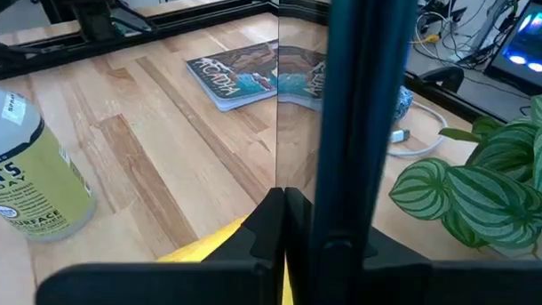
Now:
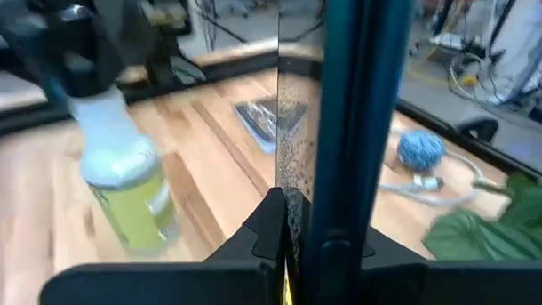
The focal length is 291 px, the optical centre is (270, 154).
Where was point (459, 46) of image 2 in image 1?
[423, 3]
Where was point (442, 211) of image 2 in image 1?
[409, 162]
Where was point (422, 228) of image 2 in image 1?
[390, 181]
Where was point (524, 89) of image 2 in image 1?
[481, 46]
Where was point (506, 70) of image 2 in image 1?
[466, 28]
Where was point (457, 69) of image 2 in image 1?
[420, 27]
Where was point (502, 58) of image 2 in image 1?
[463, 15]
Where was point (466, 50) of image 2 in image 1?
[429, 7]
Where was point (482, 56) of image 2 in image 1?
[445, 14]
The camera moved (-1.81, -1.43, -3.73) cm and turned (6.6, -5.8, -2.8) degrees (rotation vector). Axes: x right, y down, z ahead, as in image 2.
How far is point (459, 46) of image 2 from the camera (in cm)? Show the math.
Same point in image 1: (423, 3)
Lens distortion: small
Corrected for the turn = (423, 3) rotated by (-6.6, 5.8, 2.8) degrees = (460, 44)
Disparity in y = 44 - 46 = -2 px, too small to triangulate
Estimated depth ~ 306.2 cm
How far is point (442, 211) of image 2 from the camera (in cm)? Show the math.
Same point in image 1: (409, 162)
Lens distortion: small
Corrected for the turn = (409, 162) rotated by (-6.6, 5.8, 2.8) degrees = (448, 205)
Disparity in x = 448 - 442 = 6 px, too small to triangulate
Estimated depth ~ 38.1 cm
